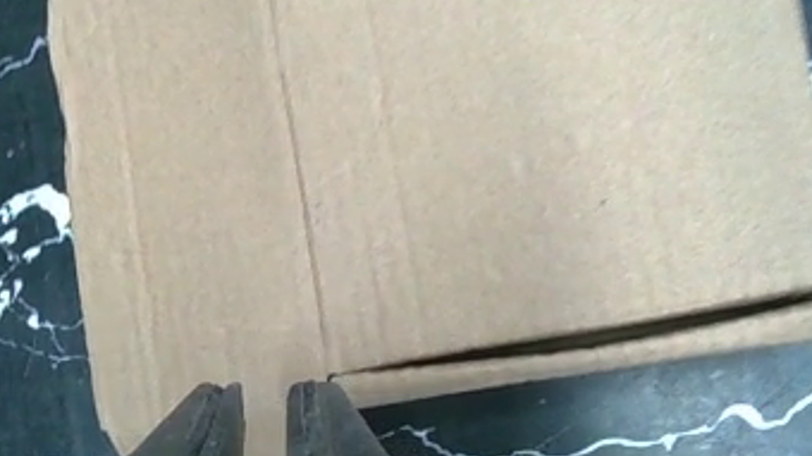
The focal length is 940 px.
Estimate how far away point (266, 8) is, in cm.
18.3
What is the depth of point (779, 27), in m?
0.16
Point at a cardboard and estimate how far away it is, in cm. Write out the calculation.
Position in the image: (433, 48)
Opposite edges: (71, 150), (806, 59)
Apparent span = sqrt((806 - 71)^2 + (150 - 59)^2) = 741 px
Physical span ≈ 13.8 cm
Depth = focal length * physical span / apparent span = 940 * 13.8 / 741 = 17.5 cm
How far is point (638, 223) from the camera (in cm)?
16.0
